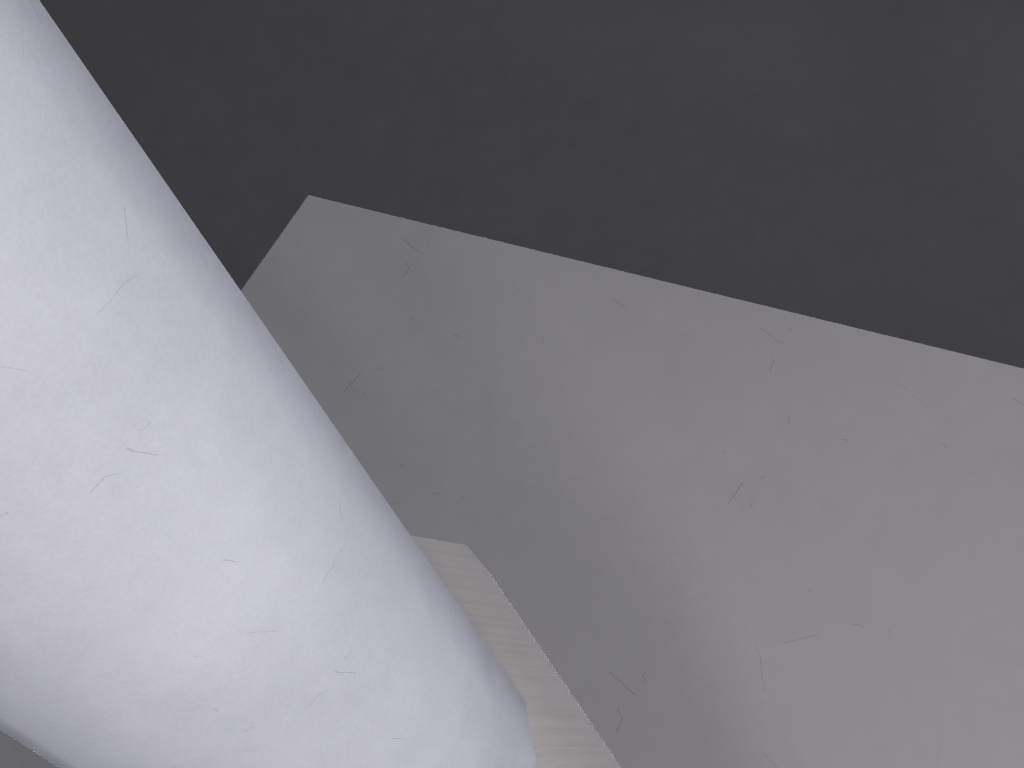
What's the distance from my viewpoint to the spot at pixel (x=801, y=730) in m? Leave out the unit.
0.571
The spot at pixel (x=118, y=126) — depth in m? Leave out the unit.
0.207
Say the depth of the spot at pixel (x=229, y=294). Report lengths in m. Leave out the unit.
0.235
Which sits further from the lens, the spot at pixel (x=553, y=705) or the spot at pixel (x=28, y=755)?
spot at pixel (x=28, y=755)
